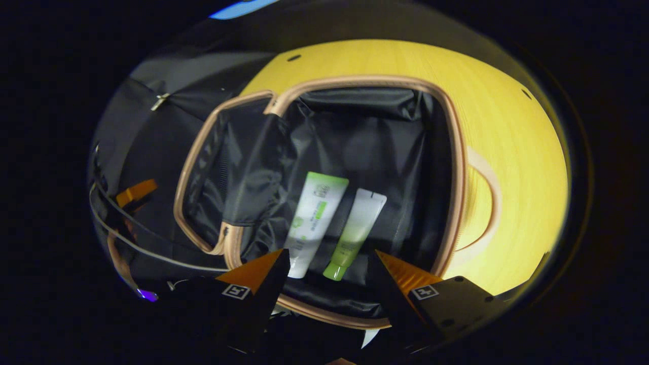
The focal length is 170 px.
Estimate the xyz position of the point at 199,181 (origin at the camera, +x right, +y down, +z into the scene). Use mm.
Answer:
(-274, -14, 269)

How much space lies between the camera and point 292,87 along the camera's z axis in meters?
0.202

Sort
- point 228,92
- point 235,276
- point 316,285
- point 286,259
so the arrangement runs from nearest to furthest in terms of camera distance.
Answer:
1. point 235,276
2. point 286,259
3. point 316,285
4. point 228,92

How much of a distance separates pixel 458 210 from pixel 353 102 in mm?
197

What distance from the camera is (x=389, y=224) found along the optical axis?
16.7cm

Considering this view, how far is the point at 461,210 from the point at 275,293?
6.33 inches

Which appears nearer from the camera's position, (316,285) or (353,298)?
(353,298)

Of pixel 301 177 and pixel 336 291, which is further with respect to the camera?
pixel 301 177

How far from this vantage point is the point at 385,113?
0.628ft

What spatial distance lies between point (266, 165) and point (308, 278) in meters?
0.174

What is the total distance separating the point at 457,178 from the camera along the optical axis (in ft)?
0.336

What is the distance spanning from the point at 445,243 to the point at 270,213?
21.4 cm

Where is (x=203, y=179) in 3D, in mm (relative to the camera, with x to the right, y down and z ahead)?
(-258, -20, 268)

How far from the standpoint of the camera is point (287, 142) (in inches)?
8.75

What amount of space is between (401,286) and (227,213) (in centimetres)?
19.7

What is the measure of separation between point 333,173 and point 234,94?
627mm

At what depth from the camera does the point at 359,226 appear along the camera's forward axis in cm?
17.2

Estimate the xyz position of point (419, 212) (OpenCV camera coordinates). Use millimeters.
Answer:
(101, 31, 153)

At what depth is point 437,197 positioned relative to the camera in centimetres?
12.8

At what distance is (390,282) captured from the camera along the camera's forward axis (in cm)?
8.4

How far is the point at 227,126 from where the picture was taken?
0.255 meters

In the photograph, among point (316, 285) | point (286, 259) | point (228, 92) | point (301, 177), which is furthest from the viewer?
point (228, 92)

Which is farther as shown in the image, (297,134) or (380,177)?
(297,134)
